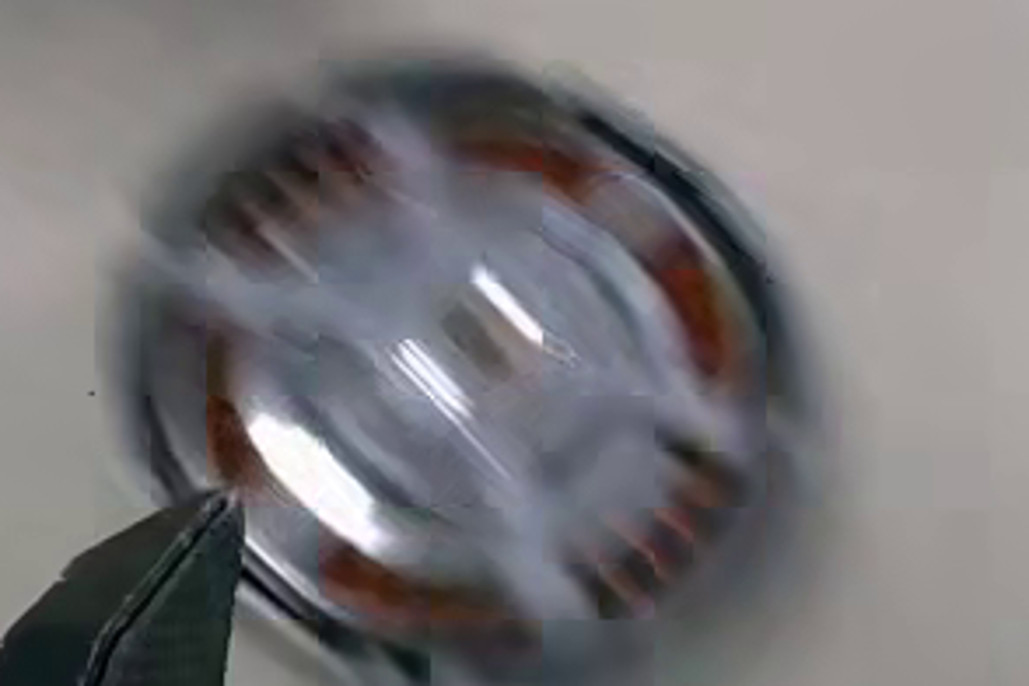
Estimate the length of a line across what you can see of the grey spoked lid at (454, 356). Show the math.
True size ≈ 7.3 cm
Opposite edges: (249, 128), (676, 601)
Size in pixels = √((676 − 249)² + (601 − 128)²) = 637 px
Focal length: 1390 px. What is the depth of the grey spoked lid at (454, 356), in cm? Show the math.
Depth = focal length × true size ÷ size in pixels = 1390 × 7.3 ÷ 637 = 15.9 cm
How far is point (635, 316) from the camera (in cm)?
15.3
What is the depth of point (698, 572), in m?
0.141
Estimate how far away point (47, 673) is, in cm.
7.8
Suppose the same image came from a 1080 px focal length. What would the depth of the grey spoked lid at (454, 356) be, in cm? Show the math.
Depth = focal length × true size ÷ size in pixels = 1080 × 7.3 ÷ 637 = 12.4 cm
